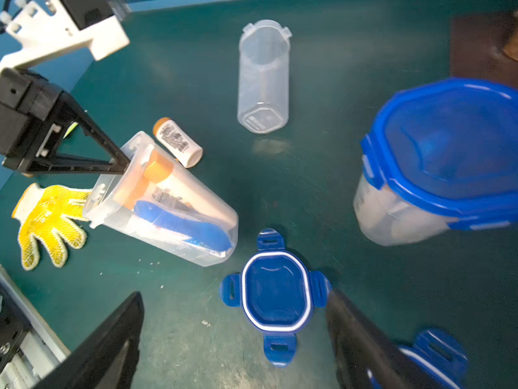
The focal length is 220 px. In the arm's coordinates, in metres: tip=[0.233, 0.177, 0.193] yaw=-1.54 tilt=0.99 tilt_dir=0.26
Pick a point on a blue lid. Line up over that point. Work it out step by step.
Blue lid: at (276, 303)
Where the gripper would land: (282, 306)
Offset right in the picture ≈ -0.007 m
Offset up in the picture ≈ 0.003 m
Picture right, in the arm's axes = (cos(yaw), sin(yaw)) = (cos(-1.54), sin(-1.54)) = (0.031, -1.000)
Picture up, in the arm's axes = (-sin(yaw), cos(yaw)) = (1.000, 0.031)
Move = offset right × picture right + offset up × picture up = -0.007 × (0.031, -1.000) + 0.003 × (1.000, 0.031) = (0.003, 0.007) m
Target = tip + move = (0.233, 0.177) + (0.003, 0.007) = (0.236, 0.184) m
Length of the move = √(0.003² + 0.007²) = 0.008 m
Lined up to begin with (within 0.02 m)? 0.008 < 0.02, so yes
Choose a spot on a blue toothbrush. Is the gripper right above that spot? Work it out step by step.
Blue toothbrush: at (188, 224)
Where the gripper would land: (282, 306)
Offset right in the picture ≈ -0.074 m
Offset up in the picture ≈ 0.067 m
Picture right, in the arm's axes = (cos(yaw), sin(yaw)) = (cos(-1.54), sin(-1.54)) = (0.031, -1.000)
Picture up, in the arm's axes = (-sin(yaw), cos(yaw)) = (1.000, 0.031)
Move = offset right × picture right + offset up × picture up = -0.074 × (0.031, -1.000) + 0.067 × (1.000, 0.031) = (0.065, 0.076) m
Target = tip + move = (0.233, 0.177) + (0.065, 0.076) = (0.298, 0.253) m
Length of the move = √(0.065² + 0.076²) = 0.100 m
Lined up (within 0.02 m)? 0.100 ≥ 0.02, so no
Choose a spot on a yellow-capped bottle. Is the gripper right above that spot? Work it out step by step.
Yellow-capped bottle: at (159, 170)
Where the gripper would land: (282, 306)
Offset right in the picture ≈ -0.081 m
Offset up in the picture ≈ 0.100 m
Picture right, in the arm's axes = (cos(yaw), sin(yaw)) = (cos(-1.54), sin(-1.54)) = (0.031, -1.000)
Picture up, in the arm's axes = (-sin(yaw), cos(yaw)) = (1.000, 0.031)
Move = offset right × picture right + offset up × picture up = -0.081 × (0.031, -1.000) + 0.100 × (1.000, 0.031) = (0.097, 0.084) m
Target = tip + move = (0.233, 0.177) + (0.097, 0.084) = (0.330, 0.261) m
Length of the move = √(0.097² + 0.084²) = 0.128 m
Lined up (within 0.02 m)? 0.128 ≥ 0.02, so no
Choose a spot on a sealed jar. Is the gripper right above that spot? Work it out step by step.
Sealed jar: at (442, 161)
Where the gripper would land: (282, 306)
Offset right in the picture ≈ 0.119 m
Offset up in the picture ≈ 0.073 m
Picture right, in the arm's axes = (cos(yaw), sin(yaw)) = (cos(-1.54), sin(-1.54)) = (0.031, -1.000)
Picture up, in the arm's axes = (-sin(yaw), cos(yaw)) = (1.000, 0.031)
Move = offset right × picture right + offset up × picture up = 0.119 × (0.031, -1.000) + 0.073 × (1.000, 0.031) = (0.077, -0.117) m
Target = tip + move = (0.233, 0.177) + (0.077, -0.117) = (0.310, 0.060) m
Length of the move = √(0.077² + (-0.117)²) = 0.140 m
Lined up (within 0.02 m)? 0.140 ≥ 0.02, so no
